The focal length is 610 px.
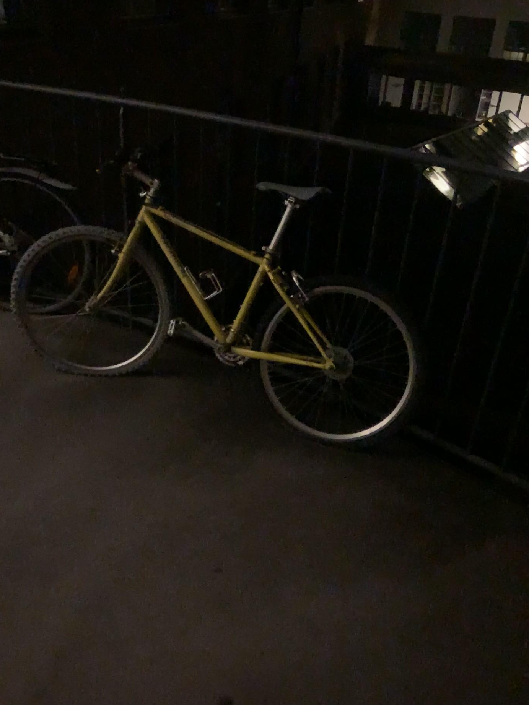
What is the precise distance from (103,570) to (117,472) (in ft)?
1.34

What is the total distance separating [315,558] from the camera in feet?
5.90

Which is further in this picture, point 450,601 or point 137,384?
point 137,384

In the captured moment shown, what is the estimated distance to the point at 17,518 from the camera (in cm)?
188

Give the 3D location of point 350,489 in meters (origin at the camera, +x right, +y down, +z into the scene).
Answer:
(0.29, 0.46, 2.06)

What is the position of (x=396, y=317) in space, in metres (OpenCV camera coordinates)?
(0.45, -0.12, 2.13)

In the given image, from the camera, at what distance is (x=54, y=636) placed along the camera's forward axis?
1.55 m

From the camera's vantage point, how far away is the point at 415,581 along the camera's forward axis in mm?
1742

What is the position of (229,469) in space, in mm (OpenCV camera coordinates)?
(-120, 405, 2119)

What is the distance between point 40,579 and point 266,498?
2.34 ft

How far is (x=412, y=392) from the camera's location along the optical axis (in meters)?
2.16

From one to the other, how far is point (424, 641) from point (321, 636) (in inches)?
10.5

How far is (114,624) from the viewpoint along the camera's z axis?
5.20ft

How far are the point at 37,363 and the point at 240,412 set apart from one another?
929 millimetres

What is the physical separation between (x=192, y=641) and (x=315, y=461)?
2.63 feet

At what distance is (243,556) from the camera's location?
180cm

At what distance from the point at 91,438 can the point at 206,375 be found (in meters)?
0.58

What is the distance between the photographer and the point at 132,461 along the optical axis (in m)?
2.13

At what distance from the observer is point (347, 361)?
7.43 ft
